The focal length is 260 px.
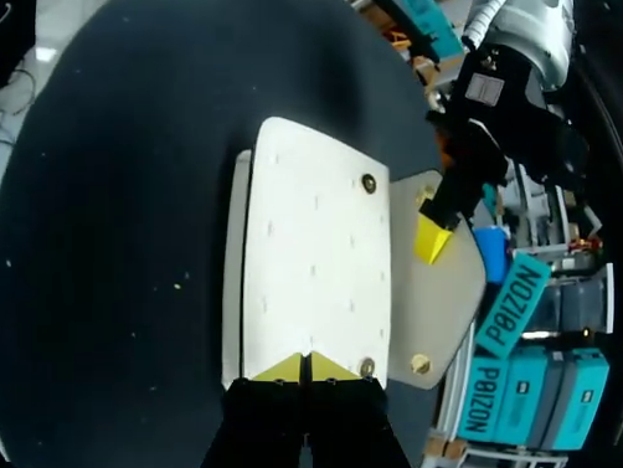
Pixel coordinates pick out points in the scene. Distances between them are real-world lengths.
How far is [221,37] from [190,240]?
20.9 centimetres

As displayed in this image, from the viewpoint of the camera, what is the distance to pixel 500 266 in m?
0.722

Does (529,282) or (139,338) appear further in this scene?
(529,282)

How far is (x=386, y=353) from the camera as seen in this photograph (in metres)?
0.194

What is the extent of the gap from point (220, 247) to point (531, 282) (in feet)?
2.950

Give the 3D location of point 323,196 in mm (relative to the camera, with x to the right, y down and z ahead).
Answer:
(8, -26, 183)

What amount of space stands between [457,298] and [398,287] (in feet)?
0.191

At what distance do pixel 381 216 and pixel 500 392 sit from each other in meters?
0.930

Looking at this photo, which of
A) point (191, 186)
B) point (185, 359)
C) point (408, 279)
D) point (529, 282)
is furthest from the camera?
point (529, 282)

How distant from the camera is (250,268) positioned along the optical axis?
0.470ft

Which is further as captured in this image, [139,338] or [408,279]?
[408,279]

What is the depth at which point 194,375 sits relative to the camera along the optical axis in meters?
0.153

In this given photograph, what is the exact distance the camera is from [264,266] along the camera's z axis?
14.8 cm

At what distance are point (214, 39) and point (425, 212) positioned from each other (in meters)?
0.257

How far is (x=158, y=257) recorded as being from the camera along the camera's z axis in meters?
0.152

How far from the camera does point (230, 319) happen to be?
0.536 feet

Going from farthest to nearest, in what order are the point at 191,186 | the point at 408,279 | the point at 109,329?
the point at 408,279
the point at 191,186
the point at 109,329

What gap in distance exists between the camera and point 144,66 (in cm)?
15.0

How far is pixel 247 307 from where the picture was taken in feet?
0.452

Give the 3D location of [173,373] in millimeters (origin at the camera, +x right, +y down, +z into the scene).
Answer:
(-95, 93, 143)

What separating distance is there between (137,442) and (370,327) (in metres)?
0.199

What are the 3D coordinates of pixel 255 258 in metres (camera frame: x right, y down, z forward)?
(-0.032, 0.014, 0.146)
